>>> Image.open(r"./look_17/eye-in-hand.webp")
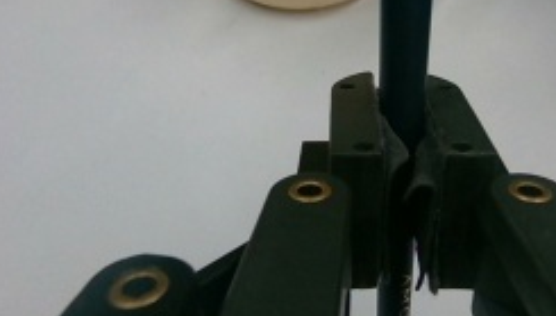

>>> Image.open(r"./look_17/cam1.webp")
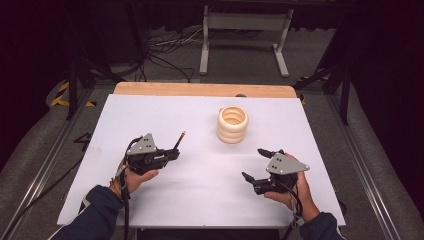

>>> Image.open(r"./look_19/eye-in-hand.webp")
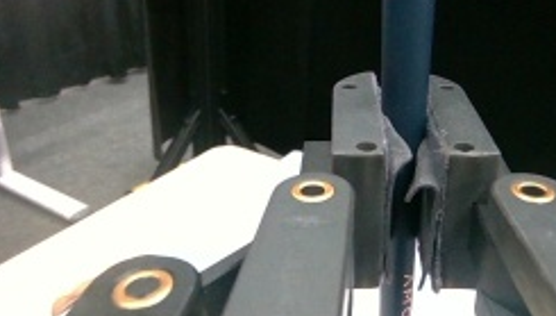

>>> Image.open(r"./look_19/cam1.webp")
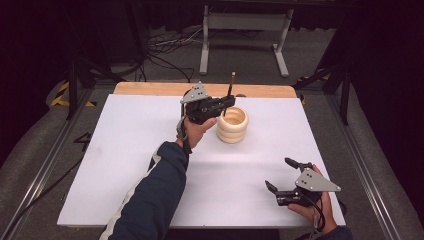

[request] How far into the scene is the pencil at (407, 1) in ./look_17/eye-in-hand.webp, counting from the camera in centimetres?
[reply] 7.6
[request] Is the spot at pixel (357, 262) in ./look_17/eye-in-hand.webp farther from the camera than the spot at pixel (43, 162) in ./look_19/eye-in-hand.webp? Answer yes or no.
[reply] No.
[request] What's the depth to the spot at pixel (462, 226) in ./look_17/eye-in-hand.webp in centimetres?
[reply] 7.5
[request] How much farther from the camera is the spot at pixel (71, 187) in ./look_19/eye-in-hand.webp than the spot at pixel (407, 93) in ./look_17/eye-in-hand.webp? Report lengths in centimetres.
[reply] 163.9
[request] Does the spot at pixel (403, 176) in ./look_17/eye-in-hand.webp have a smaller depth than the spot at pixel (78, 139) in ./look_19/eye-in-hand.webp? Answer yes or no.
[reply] Yes.
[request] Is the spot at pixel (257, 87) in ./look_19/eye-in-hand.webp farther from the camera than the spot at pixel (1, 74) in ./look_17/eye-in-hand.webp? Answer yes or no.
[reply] Yes.
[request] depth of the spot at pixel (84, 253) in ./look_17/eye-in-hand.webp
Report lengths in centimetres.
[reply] 20.0
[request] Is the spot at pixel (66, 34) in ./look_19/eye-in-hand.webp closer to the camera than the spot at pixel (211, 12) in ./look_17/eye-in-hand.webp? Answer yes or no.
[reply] No.
